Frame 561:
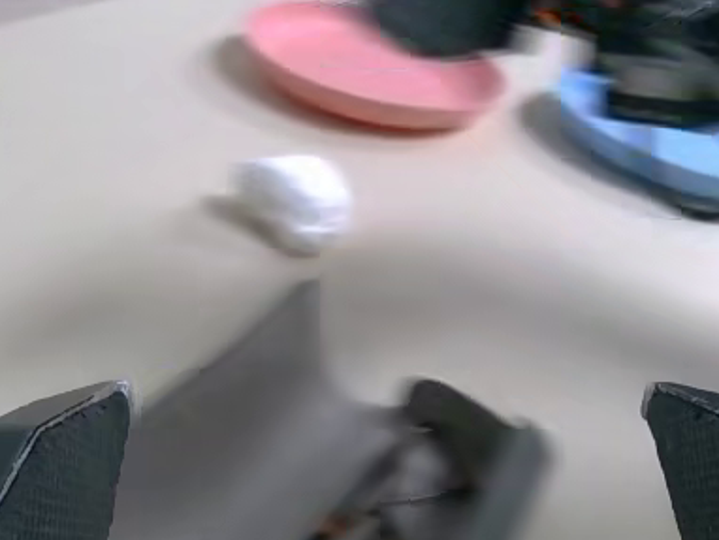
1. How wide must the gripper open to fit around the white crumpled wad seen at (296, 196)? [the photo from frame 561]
About 5.7cm.
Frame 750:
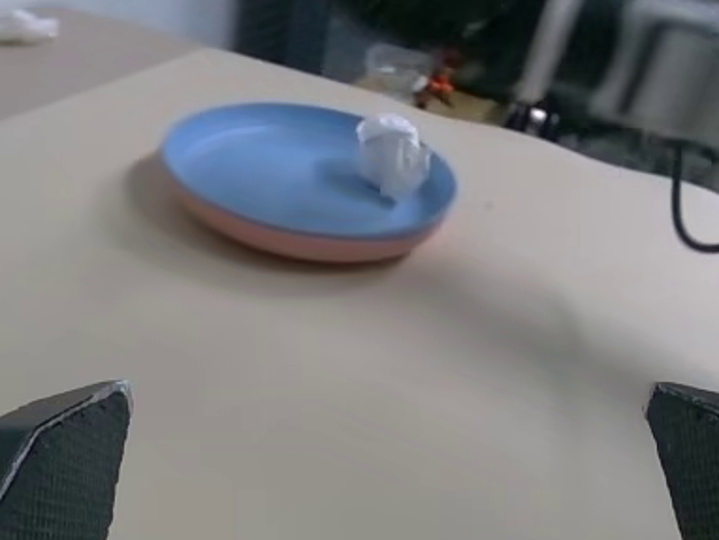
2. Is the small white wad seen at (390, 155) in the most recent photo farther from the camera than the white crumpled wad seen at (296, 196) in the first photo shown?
Yes.
